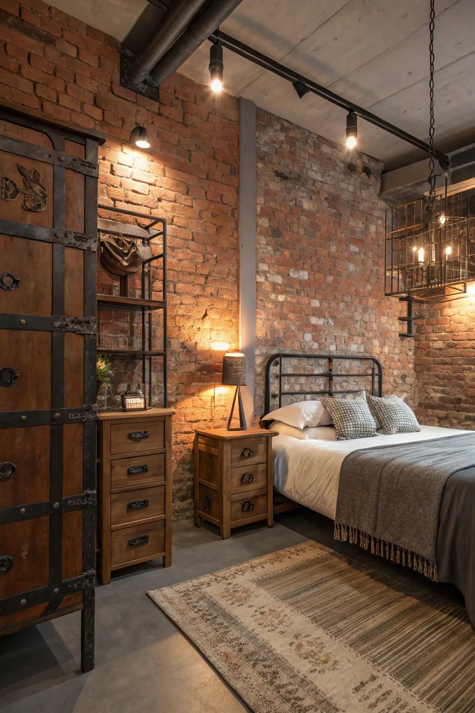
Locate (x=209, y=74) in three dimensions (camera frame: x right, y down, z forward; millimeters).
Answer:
(-216, -2173, 3299)

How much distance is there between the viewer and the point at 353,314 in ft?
15.5

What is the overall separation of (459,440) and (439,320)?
229cm

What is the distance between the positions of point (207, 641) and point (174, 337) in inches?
78.6

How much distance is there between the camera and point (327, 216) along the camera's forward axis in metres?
4.46

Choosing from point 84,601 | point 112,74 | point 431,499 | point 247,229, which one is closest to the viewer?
point 84,601

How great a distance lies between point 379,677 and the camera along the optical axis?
5.38 ft

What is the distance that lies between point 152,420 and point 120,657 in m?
1.17

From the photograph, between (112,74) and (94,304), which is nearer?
(94,304)

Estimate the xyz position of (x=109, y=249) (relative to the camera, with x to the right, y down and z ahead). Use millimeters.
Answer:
(-821, -690, 2754)

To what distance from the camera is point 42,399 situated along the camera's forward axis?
5.46 ft

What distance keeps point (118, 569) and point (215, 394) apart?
1.44 m

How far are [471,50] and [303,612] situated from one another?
13.0ft

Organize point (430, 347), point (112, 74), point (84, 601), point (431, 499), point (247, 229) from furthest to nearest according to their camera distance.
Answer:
point (430, 347) → point (247, 229) → point (112, 74) → point (431, 499) → point (84, 601)

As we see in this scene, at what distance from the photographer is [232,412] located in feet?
11.1

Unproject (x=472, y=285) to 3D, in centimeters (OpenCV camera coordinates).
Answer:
(264, -79, 481)

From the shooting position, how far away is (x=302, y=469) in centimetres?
305

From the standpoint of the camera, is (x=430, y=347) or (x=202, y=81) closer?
(x=202, y=81)

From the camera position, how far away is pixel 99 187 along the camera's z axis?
9.55 ft

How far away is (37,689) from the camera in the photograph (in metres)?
1.60

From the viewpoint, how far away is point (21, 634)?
1.95m

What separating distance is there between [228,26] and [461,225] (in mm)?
3241

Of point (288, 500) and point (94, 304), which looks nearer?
point (94, 304)
